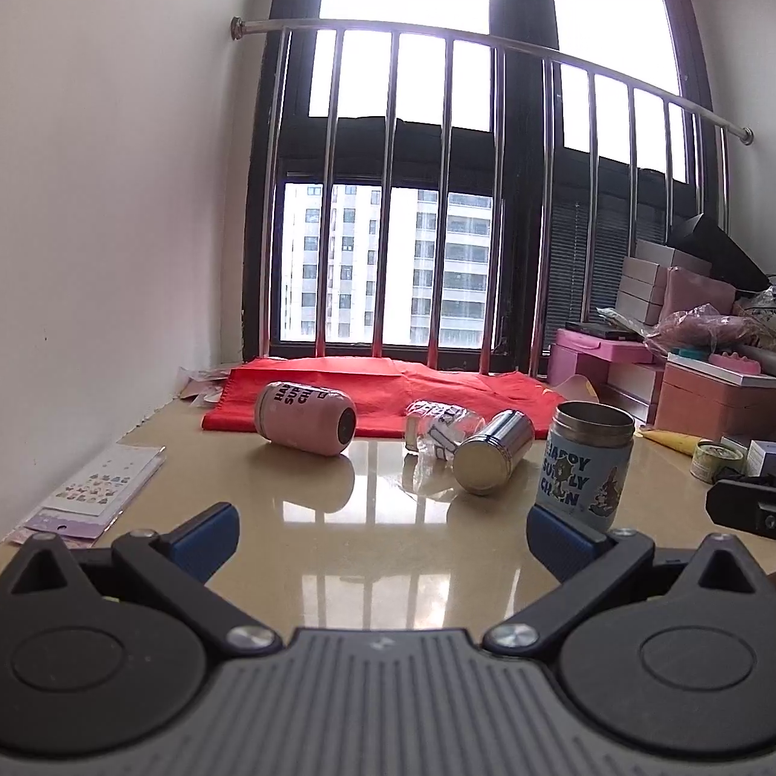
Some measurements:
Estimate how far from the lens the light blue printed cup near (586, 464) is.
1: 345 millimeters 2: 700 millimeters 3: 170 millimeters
1
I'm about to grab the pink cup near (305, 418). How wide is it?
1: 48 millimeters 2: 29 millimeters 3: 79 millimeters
3
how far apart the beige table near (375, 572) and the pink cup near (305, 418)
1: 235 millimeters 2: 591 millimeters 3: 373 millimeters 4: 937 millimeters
1
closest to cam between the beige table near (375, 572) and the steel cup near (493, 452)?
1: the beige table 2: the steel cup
1
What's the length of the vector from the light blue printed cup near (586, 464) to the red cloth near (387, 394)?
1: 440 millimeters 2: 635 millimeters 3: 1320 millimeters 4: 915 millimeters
1
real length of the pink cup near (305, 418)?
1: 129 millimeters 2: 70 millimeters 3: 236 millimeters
1
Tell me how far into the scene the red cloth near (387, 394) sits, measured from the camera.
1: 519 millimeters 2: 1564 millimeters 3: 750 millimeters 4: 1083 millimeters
3
